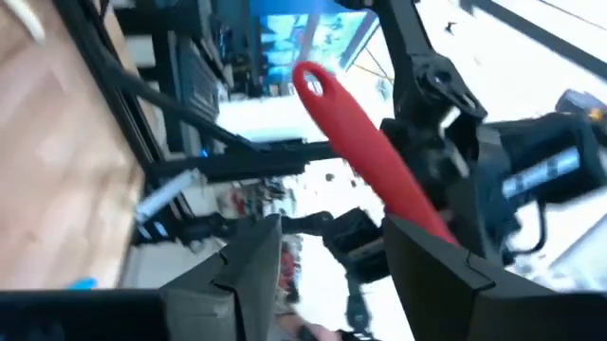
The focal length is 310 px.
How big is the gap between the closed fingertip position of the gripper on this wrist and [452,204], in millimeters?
116

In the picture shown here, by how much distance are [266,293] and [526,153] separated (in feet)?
0.647

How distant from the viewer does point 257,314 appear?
0.244 feet

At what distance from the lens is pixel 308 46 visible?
1.030m

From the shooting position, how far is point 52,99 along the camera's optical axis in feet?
1.222

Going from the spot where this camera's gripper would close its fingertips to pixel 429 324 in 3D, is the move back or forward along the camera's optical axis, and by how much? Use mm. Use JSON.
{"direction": "back", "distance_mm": 34}

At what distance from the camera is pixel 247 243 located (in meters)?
0.080

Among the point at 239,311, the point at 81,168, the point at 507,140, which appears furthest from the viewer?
the point at 81,168

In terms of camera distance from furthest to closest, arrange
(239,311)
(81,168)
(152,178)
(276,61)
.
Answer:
(276,61), (152,178), (81,168), (239,311)

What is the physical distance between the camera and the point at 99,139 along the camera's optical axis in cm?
46.7

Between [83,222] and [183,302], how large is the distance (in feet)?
1.515

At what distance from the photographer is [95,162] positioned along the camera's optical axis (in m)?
0.450

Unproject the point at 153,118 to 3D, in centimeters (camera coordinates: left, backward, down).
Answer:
(33.1, -66.2, -11.8)

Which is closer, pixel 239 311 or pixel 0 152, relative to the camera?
pixel 239 311

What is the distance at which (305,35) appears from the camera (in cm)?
95.7

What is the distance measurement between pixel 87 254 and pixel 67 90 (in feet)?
0.720

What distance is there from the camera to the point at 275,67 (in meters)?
1.205

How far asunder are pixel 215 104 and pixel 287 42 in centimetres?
31.0

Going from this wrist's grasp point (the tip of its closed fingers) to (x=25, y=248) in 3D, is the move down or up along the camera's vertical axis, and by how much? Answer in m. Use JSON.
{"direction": "down", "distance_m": 0.056}

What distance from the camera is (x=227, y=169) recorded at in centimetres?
65.0

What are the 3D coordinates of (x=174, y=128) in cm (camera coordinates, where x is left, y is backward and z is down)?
(32.6, -75.7, -11.1)

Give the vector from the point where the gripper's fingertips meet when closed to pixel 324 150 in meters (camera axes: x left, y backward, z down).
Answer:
(-0.031, -0.566, -0.070)

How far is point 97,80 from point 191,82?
0.288 metres

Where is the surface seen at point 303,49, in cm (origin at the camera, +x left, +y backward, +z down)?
(1.1, -105.2, -42.5)

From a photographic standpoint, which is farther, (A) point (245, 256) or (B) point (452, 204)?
(B) point (452, 204)

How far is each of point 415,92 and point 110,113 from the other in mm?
489

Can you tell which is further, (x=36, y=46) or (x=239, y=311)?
(x=36, y=46)
